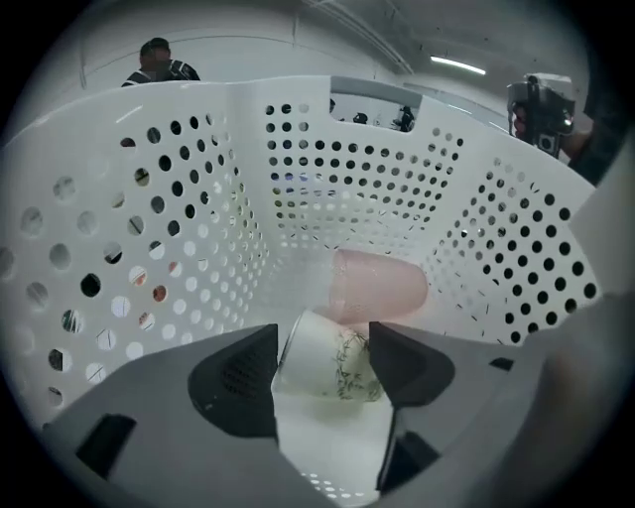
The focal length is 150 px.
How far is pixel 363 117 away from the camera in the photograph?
219.4 cm

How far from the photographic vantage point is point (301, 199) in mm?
163

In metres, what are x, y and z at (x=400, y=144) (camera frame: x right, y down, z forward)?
(0.074, -0.101, 0.111)

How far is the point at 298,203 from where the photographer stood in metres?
0.167

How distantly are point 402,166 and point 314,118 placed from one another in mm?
94

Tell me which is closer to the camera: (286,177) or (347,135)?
(347,135)

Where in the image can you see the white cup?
(337,372)

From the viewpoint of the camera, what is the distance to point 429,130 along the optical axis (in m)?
0.096

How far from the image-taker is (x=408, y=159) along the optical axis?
118 millimetres

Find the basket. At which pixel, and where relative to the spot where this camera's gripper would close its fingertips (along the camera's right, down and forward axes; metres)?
(347, 160), offset (0.018, -0.141, 0.018)

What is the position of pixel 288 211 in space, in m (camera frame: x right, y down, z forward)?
(-0.039, -0.050, 0.176)

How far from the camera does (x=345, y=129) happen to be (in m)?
0.108

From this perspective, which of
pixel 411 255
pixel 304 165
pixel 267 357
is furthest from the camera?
pixel 411 255

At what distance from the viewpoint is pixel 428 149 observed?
109 millimetres

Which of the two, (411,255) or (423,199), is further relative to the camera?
(411,255)

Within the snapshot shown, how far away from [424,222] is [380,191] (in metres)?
0.076

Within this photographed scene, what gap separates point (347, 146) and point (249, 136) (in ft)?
0.293

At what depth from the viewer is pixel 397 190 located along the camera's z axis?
0.143 metres

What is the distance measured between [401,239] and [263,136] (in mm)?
204
